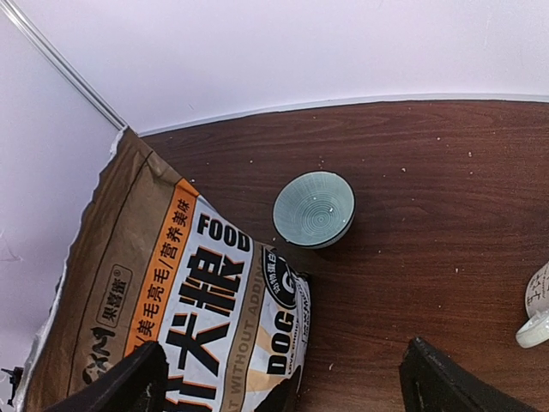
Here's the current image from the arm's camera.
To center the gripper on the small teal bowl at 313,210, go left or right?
right
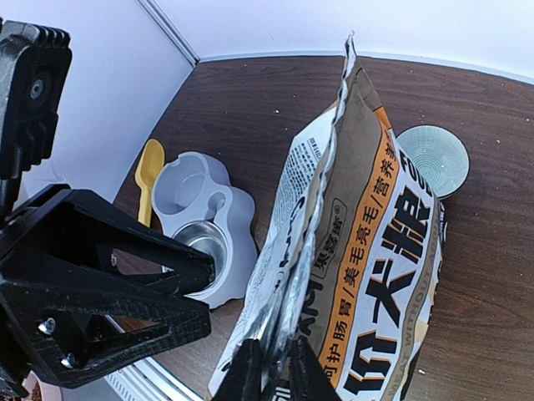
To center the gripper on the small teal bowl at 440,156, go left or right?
right
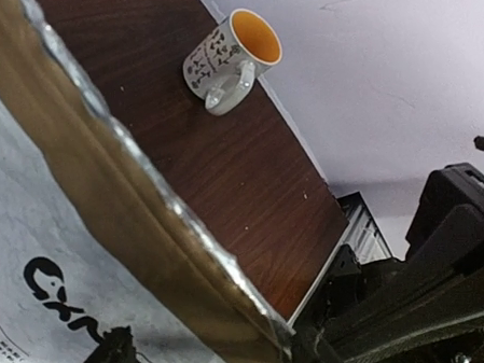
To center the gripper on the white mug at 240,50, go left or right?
right
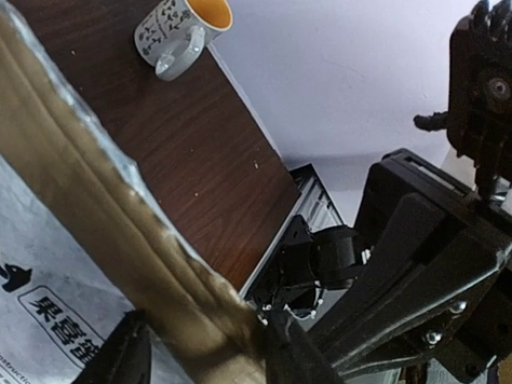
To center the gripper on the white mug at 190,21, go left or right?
left
